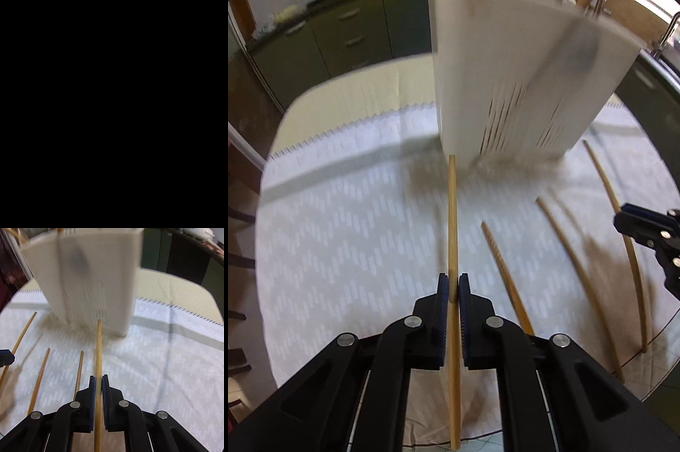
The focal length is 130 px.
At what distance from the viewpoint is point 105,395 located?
0.093m

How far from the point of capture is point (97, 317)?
177mm

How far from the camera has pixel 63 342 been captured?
0.201 metres

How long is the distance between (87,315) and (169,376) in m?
0.151

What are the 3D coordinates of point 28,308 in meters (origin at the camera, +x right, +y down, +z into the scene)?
(-0.207, -0.086, 0.259)

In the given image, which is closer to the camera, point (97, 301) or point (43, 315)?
point (97, 301)

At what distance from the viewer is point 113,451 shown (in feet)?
0.374

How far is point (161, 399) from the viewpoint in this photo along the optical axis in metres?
0.150

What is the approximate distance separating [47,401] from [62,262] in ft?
0.593

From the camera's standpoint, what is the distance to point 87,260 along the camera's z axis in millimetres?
99

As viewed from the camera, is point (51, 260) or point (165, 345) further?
point (165, 345)

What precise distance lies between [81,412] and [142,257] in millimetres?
1762

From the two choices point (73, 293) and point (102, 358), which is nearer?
point (73, 293)

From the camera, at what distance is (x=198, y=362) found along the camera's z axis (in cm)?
17.5

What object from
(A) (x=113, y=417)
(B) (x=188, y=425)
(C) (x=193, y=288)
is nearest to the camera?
(A) (x=113, y=417)

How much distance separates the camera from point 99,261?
0.097 m

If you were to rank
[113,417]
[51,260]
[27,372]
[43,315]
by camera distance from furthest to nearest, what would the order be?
[43,315], [27,372], [51,260], [113,417]

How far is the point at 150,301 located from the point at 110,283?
15.6 centimetres

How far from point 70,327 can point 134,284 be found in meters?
0.142

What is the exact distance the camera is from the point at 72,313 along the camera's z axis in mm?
189

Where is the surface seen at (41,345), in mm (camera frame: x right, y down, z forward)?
(-125, 8, 199)

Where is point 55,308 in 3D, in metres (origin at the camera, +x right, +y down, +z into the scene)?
(-0.093, -0.055, 0.190)

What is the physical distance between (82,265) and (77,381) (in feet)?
0.484
